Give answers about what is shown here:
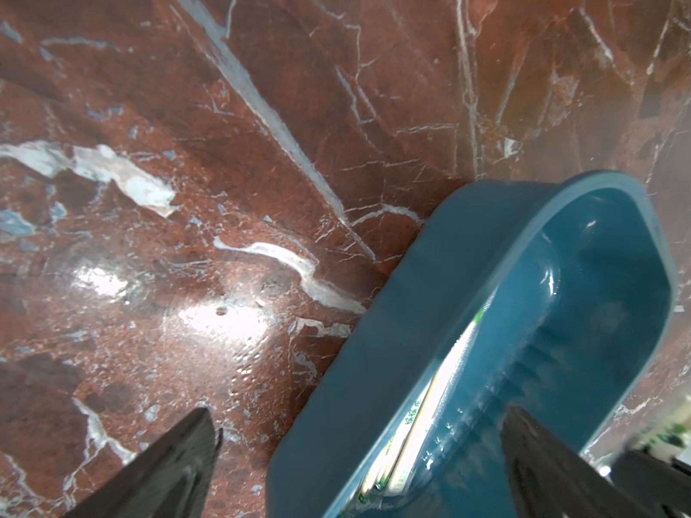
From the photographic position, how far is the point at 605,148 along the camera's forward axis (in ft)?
0.619

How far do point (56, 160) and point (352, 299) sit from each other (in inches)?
4.92

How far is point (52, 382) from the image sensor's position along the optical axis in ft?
0.394

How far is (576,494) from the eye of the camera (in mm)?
60

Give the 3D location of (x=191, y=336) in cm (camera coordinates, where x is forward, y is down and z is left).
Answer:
(13.3, 3.3, 6.8)

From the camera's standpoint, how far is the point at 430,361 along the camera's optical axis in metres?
0.097

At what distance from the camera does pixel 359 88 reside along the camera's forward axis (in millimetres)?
123

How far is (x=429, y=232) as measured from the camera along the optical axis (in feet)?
0.465

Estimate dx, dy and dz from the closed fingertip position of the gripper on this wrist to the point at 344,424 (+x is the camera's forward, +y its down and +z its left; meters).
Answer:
(0.024, 0.013, 0.004)

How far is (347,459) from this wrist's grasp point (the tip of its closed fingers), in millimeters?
22

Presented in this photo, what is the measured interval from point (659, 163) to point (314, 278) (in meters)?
0.282

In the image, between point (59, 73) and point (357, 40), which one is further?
point (357, 40)

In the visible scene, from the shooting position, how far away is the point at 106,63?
3.73 inches

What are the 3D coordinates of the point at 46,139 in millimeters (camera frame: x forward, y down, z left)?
(96, -36, 95)

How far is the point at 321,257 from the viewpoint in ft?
0.469

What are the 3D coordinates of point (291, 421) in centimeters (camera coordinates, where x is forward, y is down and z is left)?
(17.1, 8.9, 3.1)

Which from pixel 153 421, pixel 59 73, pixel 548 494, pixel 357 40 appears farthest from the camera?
pixel 153 421

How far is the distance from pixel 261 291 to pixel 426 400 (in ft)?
0.428

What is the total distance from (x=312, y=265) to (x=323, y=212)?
0.082ft

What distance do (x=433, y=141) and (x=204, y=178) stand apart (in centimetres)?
10.6

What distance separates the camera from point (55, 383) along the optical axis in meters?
0.121

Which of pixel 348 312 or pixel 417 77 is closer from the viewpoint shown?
pixel 417 77

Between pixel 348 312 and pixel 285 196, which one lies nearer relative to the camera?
pixel 285 196

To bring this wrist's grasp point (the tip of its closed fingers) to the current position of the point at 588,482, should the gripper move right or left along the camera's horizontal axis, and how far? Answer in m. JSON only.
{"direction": "right", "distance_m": 0.049}

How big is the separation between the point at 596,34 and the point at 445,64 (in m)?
0.102

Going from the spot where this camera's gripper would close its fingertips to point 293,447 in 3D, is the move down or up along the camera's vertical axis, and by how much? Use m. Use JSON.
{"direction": "down", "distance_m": 0.036}

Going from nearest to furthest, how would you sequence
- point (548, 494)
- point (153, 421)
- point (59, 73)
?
point (548, 494) < point (59, 73) < point (153, 421)
